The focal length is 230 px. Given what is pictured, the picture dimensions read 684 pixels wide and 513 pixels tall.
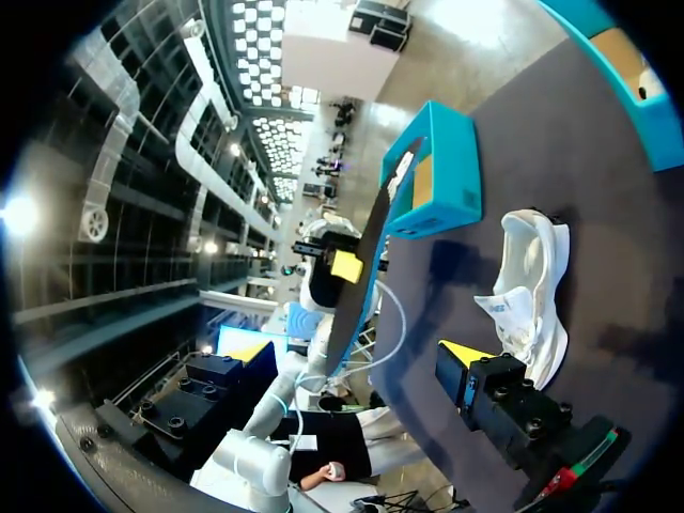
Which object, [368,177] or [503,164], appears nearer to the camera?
[503,164]

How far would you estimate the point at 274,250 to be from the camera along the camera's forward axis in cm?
789.4

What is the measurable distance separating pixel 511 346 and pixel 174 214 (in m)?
6.627

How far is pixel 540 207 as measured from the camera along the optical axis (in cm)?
29.0

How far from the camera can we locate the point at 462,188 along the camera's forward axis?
434 mm

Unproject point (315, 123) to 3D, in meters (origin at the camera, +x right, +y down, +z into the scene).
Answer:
(-1.446, -4.881, 6.712)

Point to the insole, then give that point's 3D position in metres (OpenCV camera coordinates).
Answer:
(369, 268), at (0.011, 0.005, 0.200)

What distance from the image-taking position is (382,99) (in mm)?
4398

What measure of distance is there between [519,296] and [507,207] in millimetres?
259

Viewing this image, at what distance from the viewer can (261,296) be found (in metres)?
7.235

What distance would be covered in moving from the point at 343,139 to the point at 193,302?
7275 millimetres

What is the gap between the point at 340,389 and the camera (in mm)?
3825

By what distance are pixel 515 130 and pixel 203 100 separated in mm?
6582

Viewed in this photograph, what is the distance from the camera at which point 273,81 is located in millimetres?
4808

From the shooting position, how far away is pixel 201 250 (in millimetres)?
5927

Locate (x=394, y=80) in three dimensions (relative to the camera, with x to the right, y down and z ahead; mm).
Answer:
(816, -3940, 3644)

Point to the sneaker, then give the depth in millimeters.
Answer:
(529, 294), 198 millimeters

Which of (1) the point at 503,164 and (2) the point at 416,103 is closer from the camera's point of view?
(1) the point at 503,164

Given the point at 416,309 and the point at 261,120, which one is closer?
the point at 416,309
